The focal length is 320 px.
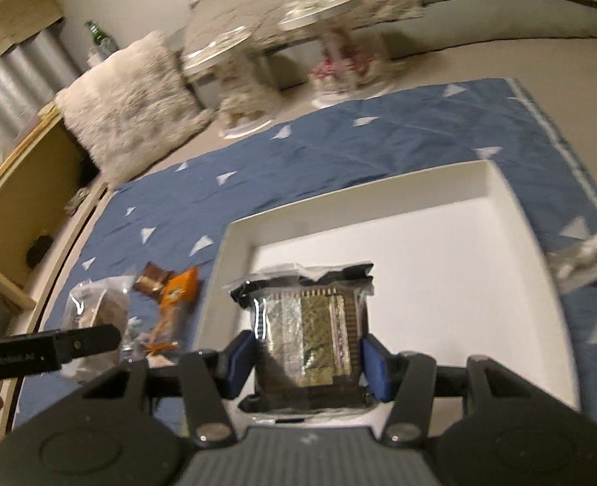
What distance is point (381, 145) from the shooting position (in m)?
0.459

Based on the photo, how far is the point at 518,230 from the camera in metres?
0.252

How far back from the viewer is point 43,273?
0.706 meters

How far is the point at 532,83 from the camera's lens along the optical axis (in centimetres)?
44.5

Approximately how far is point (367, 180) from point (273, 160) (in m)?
0.208

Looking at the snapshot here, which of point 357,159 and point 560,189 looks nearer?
point 560,189

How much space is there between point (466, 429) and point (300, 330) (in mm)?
84

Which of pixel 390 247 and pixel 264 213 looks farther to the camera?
pixel 264 213

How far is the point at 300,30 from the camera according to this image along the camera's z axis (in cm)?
72.3

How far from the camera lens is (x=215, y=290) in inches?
14.86

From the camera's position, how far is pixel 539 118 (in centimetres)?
36.1

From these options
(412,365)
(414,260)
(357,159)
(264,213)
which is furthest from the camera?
(357,159)

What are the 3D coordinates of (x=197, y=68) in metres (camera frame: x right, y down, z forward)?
(-0.242, -0.416, 0.649)

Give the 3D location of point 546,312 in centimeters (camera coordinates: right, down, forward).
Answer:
(20.7, 5.4, 20.1)

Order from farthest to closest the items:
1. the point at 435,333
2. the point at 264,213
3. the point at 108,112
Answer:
the point at 108,112, the point at 264,213, the point at 435,333

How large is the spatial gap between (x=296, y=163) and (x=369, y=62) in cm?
30.7

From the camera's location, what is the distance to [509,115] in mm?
390

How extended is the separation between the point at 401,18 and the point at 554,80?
0.418 meters

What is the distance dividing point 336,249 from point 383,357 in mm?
276

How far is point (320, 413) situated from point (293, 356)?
2.6 cm

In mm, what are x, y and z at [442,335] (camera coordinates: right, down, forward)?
(130, 82, 258)

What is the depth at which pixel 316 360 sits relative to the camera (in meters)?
0.120

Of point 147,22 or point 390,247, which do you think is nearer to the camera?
point 390,247
